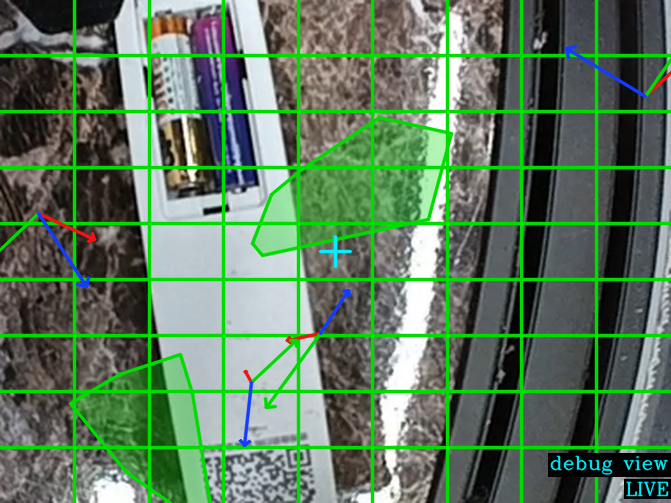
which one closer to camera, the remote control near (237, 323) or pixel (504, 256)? Looking at the remote control near (237, 323) and pixel (504, 256), what sits nearer the lens is the remote control near (237, 323).
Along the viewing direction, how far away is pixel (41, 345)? Looking through the camera, pixel (41, 345) is about 14.7 cm away.
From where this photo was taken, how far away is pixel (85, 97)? Measured from the camera, pixel (85, 97) is 14.9 cm away.
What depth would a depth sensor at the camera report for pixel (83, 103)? The distance from the camera to pixel (83, 103) is 14.9 cm.
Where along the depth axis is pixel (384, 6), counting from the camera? From where the picture was taken, pixel (384, 6) is about 15.9 cm away.
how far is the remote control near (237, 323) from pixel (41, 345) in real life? In the real scene, pixel (41, 345) and the remote control near (237, 323) are separated by 5.9 cm, point to point.
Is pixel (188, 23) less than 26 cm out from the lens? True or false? True
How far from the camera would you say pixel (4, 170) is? The picture puts pixel (4, 170) at a depth of 14.6 cm.
